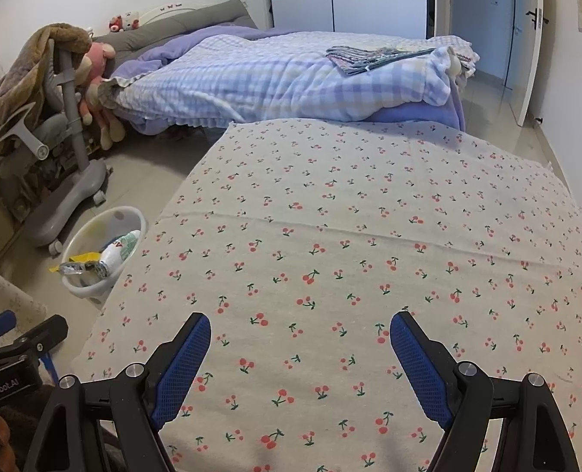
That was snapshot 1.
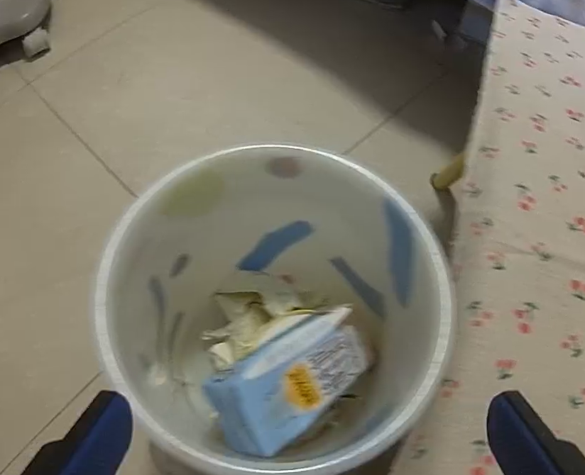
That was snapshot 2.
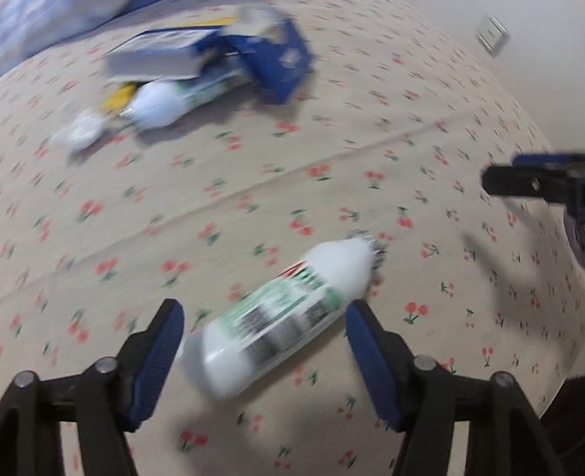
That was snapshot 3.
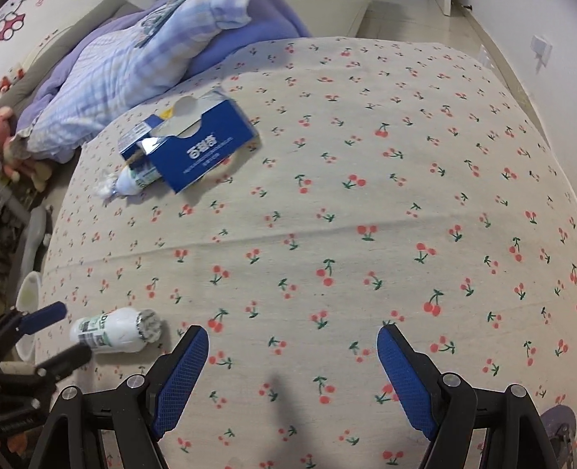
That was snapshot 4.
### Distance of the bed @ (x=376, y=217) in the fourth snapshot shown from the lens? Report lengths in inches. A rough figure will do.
7 inches

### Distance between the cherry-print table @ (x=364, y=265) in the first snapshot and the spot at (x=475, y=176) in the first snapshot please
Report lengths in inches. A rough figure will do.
11 inches

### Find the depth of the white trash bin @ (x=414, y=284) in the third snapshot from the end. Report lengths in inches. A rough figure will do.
10 inches

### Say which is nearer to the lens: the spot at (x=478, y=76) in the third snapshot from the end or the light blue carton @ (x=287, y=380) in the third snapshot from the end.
The light blue carton @ (x=287, y=380) in the third snapshot from the end

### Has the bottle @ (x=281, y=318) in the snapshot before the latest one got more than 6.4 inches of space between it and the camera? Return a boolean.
False

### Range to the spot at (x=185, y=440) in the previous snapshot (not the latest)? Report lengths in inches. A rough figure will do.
5 inches

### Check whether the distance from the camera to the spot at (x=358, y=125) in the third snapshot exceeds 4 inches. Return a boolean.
True

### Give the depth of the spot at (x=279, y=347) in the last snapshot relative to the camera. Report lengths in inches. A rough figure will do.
6 inches

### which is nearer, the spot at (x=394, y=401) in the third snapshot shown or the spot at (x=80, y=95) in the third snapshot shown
The spot at (x=394, y=401) in the third snapshot shown

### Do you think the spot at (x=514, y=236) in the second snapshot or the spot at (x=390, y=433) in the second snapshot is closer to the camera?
The spot at (x=390, y=433) in the second snapshot

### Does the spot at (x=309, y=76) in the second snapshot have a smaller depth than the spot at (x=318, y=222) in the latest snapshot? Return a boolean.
False

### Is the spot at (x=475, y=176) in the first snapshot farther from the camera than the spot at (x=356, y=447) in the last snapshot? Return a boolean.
True

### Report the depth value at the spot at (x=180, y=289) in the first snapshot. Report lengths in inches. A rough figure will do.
11 inches

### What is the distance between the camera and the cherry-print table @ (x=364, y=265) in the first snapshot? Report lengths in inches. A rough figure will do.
10 inches

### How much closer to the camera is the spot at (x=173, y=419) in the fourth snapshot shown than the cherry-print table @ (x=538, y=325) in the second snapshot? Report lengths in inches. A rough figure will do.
5 inches

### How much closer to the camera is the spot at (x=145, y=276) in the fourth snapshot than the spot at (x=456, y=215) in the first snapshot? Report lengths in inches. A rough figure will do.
4 inches

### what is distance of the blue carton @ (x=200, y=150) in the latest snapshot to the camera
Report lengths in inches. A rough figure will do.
8 inches

